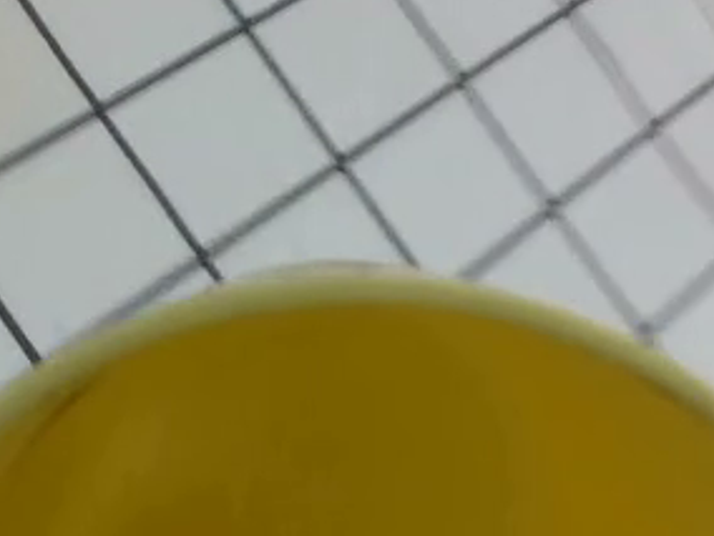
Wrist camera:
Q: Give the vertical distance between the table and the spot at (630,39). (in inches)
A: 0.0 inches
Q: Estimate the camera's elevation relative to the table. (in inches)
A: 11.8 inches
